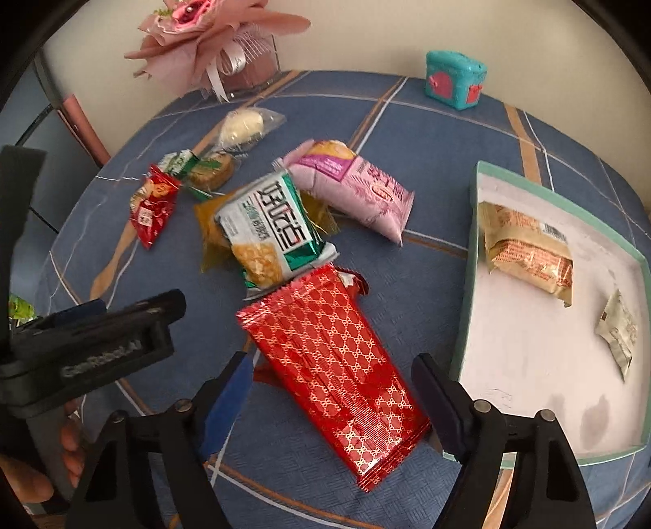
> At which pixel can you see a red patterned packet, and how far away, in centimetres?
x=332, y=361, 12.2 centimeters
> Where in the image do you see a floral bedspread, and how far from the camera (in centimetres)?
The camera can't see the floral bedspread from here.
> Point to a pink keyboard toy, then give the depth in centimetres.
I'd need a view that shows the pink keyboard toy, and this one doesn't.
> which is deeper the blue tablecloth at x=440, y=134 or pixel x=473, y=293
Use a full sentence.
For the blue tablecloth at x=440, y=134 versus pixel x=473, y=293, the deeper object is the blue tablecloth at x=440, y=134.
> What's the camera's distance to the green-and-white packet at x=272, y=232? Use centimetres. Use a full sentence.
In this image, the depth of the green-and-white packet at x=272, y=232 is roughly 14.6 centimeters.
